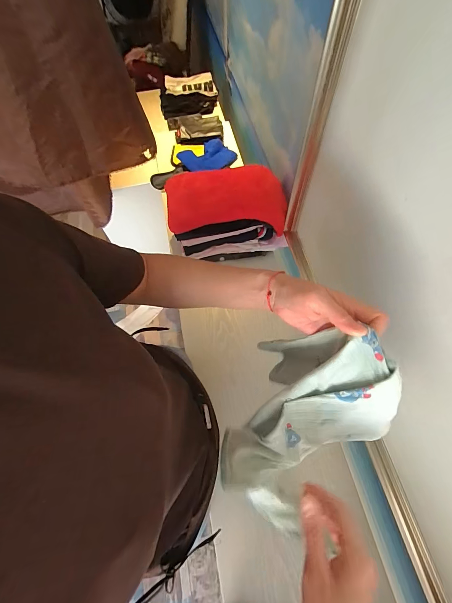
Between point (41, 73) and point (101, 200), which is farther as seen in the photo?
point (101, 200)

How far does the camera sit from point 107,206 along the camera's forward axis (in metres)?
0.78

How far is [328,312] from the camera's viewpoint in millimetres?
302

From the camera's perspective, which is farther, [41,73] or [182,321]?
[182,321]

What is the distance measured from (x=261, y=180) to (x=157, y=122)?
0.65m

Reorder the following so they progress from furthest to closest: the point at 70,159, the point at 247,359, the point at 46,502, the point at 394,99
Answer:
the point at 247,359 → the point at 70,159 → the point at 394,99 → the point at 46,502

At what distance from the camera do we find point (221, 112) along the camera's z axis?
1110mm

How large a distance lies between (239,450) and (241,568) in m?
0.30

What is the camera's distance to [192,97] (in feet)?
3.36

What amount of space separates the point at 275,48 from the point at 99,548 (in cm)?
89.2

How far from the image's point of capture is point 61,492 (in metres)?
0.20

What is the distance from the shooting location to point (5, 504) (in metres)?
0.18

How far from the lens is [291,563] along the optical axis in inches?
19.97

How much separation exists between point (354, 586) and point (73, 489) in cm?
23.8

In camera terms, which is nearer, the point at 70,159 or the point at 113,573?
the point at 113,573

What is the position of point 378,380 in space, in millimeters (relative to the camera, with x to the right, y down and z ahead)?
(148, 76, 283)

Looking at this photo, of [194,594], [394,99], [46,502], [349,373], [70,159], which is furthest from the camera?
[194,594]

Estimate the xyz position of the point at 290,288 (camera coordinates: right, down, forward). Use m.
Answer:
(0.075, -0.016, 0.337)

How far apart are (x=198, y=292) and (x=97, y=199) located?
0.48m

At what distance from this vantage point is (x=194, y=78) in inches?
40.81

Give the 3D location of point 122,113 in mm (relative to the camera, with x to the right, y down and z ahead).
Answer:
(-200, -365, 561)

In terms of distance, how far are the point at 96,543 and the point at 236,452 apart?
0.22 m

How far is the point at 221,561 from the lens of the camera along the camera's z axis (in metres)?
0.53
